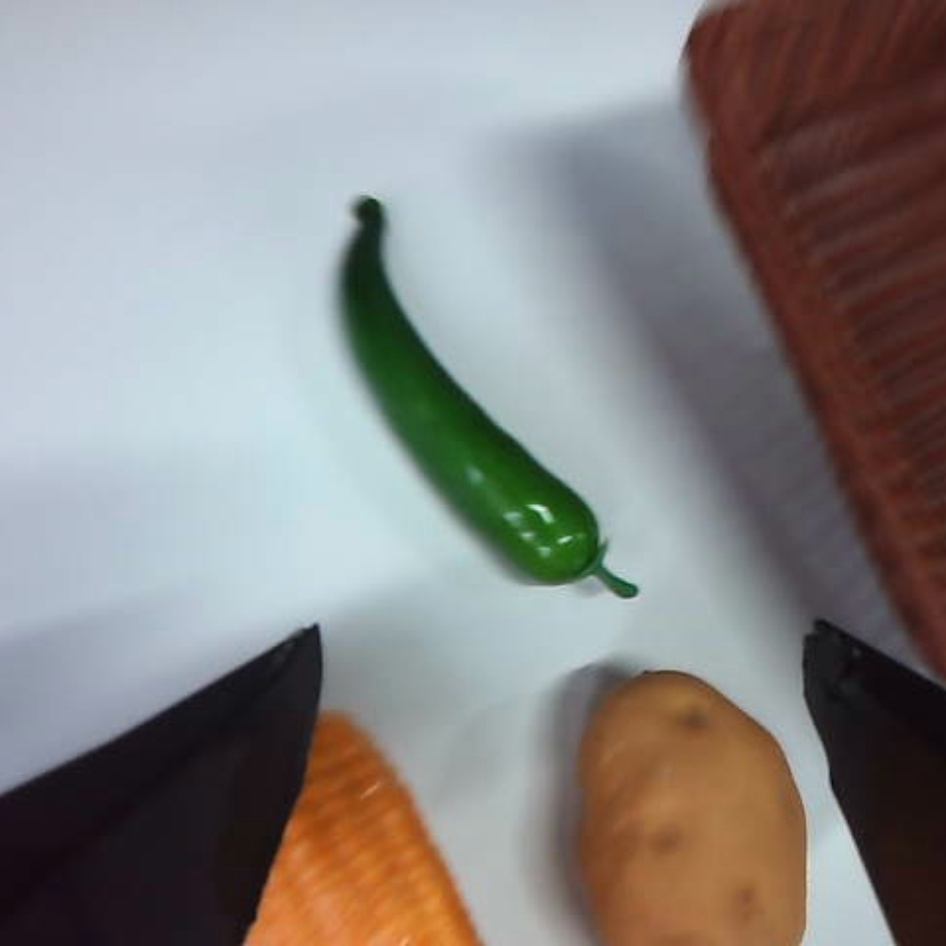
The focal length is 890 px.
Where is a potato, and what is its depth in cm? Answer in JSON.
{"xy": [692, 812], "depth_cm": 23.9}
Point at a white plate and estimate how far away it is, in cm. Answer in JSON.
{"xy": [166, 477], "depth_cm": 27.8}
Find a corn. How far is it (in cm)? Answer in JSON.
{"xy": [359, 878], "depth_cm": 20.2}
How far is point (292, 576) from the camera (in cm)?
28.3
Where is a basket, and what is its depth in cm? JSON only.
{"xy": [937, 166], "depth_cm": 38.1}
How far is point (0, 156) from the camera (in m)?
0.295
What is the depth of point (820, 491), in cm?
38.8
